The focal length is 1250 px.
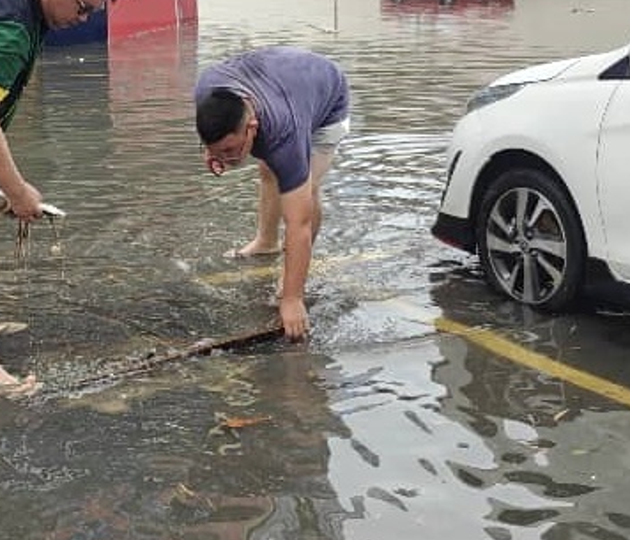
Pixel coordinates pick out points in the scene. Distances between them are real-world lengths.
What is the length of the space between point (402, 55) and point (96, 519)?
15328 millimetres

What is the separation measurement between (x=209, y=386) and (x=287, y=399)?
33cm

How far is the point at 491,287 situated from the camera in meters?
5.89

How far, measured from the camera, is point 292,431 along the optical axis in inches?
169

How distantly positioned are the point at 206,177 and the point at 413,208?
183 centimetres

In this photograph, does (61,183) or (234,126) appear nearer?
(234,126)

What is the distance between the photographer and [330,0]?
119ft

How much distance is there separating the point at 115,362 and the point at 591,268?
1985mm

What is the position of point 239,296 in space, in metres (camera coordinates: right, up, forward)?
(-0.36, -0.13, 5.97)

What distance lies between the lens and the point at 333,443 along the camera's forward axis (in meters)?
4.20

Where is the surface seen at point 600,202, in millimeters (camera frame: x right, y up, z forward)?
(1140, 267, 5087)

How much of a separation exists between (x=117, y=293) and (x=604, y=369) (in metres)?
2.38

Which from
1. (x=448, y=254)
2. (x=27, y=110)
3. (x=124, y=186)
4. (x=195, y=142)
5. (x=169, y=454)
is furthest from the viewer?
(x=27, y=110)

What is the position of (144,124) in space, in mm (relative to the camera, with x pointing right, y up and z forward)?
(-1608, 1367, 11726)

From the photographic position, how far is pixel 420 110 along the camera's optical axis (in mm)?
12311

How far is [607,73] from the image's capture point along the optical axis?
514 cm

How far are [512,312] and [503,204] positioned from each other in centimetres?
49

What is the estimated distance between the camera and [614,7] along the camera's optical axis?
30016 millimetres

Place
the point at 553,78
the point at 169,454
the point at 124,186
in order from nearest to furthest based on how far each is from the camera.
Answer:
1. the point at 169,454
2. the point at 553,78
3. the point at 124,186

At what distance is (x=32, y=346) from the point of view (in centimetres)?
523

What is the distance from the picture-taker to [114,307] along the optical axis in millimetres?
5812

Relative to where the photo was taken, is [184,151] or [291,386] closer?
[291,386]
